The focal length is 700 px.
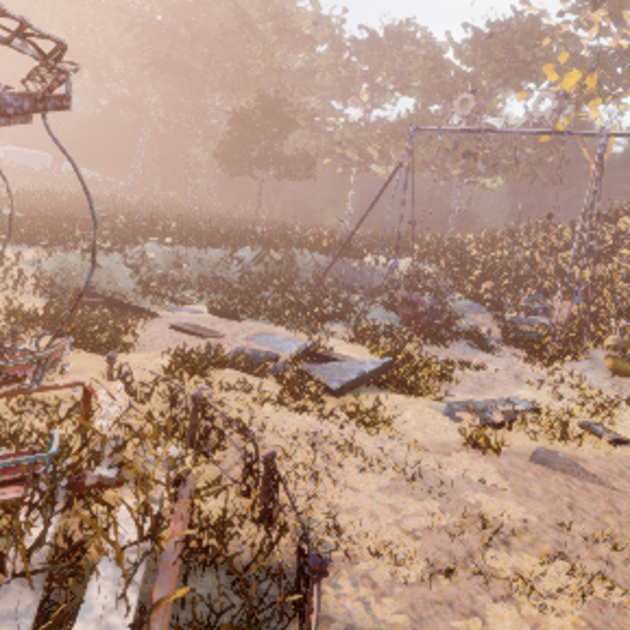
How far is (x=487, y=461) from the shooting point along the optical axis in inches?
414

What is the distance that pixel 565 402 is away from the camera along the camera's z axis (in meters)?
14.5

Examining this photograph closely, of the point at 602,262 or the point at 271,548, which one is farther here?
the point at 602,262

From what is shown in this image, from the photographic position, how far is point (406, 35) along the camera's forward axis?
211 ft

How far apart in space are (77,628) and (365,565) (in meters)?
3.06

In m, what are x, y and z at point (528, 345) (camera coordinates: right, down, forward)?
(5.87, 0.81, 19.38)

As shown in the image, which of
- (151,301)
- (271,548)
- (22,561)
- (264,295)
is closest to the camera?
(22,561)

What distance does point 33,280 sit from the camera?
17463 mm

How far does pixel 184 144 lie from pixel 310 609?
66134 millimetres

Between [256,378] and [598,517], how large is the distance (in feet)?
20.4

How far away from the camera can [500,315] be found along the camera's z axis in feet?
79.3

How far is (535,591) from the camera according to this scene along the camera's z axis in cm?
630

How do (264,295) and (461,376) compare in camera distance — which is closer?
(461,376)

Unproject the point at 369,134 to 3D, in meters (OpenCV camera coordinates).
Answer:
(4.97, -16.76, 63.81)

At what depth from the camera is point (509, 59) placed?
2082 inches

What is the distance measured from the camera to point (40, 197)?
140 ft

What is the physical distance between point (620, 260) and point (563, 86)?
28.3ft

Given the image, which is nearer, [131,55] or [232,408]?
[232,408]

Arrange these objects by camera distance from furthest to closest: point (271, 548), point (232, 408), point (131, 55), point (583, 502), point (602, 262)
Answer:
point (131, 55) → point (602, 262) → point (232, 408) → point (583, 502) → point (271, 548)

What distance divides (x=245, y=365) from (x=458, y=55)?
49190 mm

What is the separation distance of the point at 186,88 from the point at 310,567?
59.1 meters

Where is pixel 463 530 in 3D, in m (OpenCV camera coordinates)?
(1.49, 2.17, 7.15)

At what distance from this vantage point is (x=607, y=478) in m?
10.4
